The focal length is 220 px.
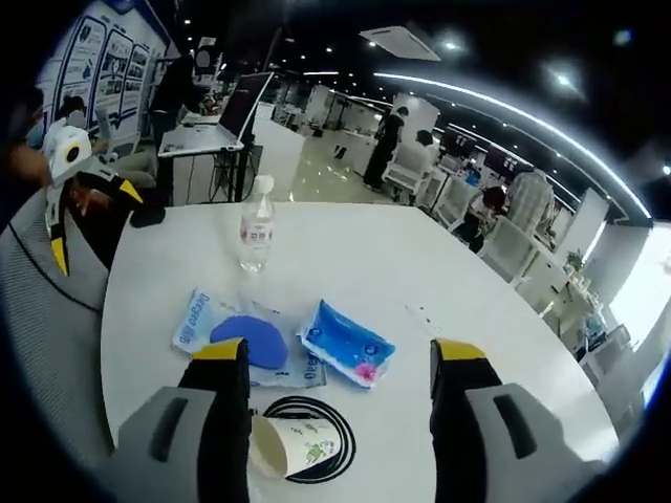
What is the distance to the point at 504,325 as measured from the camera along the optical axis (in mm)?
492

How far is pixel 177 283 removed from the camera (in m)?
0.31

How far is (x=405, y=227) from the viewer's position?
809 mm

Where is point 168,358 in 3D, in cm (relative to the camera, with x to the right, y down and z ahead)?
(-23.0, 15.1, 20.3)

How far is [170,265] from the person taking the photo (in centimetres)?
32.8

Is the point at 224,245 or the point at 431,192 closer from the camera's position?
the point at 224,245

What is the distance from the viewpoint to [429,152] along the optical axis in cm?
251.9

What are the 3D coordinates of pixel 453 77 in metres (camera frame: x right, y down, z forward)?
(2.190, -3.265, 2.859)

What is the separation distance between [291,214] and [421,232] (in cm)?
51.3

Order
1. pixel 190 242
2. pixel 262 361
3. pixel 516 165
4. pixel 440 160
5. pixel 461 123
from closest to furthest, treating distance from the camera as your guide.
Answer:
pixel 262 361
pixel 190 242
pixel 516 165
pixel 440 160
pixel 461 123

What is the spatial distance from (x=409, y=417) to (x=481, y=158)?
3.57 meters

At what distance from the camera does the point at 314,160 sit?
425.3 cm

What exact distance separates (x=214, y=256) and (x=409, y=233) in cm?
64.1

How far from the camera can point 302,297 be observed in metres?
0.39

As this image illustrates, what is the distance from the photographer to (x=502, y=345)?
0.42 m

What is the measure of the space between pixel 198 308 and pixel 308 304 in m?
0.19
